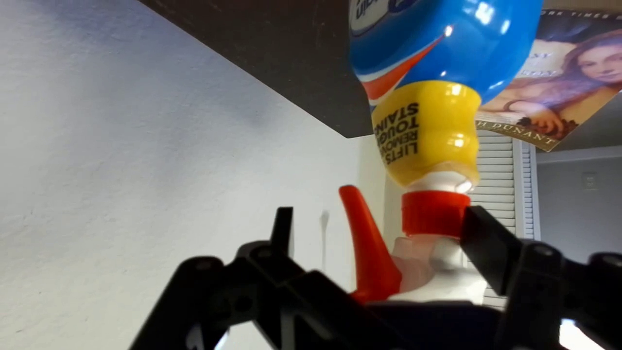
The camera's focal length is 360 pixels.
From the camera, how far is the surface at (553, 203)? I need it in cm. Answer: approximately 223.8 centimetres
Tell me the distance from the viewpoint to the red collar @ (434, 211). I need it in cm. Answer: approximately 16.4 centimetres
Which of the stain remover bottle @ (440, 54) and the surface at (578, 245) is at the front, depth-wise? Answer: the stain remover bottle @ (440, 54)
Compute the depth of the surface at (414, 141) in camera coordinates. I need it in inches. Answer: approximately 6.8 inches
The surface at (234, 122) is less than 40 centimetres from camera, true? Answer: no
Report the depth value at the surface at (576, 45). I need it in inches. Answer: approximately 10.4 inches
